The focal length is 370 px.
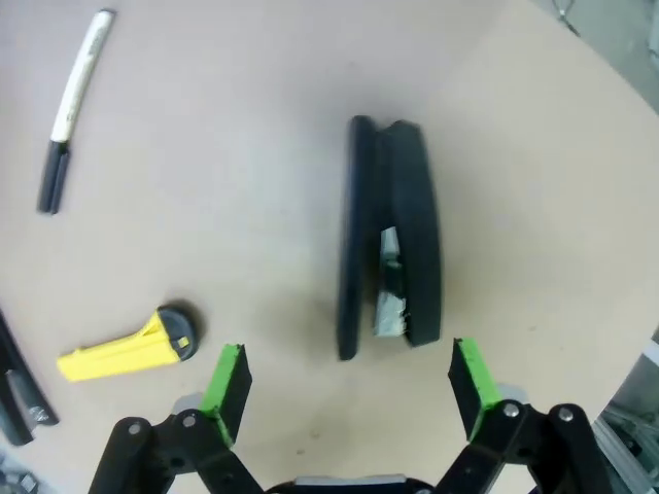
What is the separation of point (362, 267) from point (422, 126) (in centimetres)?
8.3

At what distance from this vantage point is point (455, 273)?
0.20 meters

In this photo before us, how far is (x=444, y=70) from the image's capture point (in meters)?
0.18

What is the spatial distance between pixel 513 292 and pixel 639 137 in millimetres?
144

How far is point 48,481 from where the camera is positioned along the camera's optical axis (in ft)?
0.95

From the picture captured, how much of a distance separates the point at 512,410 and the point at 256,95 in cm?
18.5

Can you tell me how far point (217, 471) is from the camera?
3.21 inches

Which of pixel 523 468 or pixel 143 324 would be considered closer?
pixel 143 324

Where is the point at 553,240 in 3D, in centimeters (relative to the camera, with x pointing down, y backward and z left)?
(-0.9, -19.8, -13.7)

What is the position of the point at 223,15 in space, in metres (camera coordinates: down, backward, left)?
(-0.135, -0.173, 0.060)

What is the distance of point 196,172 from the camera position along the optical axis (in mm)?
196

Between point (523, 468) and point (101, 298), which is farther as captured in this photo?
point (523, 468)

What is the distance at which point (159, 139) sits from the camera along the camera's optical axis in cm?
19.2

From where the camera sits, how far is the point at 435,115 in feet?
0.60

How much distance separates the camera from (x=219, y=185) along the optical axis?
198 mm

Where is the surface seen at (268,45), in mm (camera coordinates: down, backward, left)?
(-114, -178, 33)

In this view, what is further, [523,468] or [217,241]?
[523,468]

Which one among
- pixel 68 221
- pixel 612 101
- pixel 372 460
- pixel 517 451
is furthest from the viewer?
pixel 372 460

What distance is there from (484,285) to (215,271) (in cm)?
15.9

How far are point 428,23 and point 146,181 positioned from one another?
0.609 feet

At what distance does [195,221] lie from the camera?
0.20 meters

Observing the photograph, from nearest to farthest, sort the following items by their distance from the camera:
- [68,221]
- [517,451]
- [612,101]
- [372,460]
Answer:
[517,451] < [612,101] < [68,221] < [372,460]

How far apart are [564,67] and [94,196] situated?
30.4 centimetres
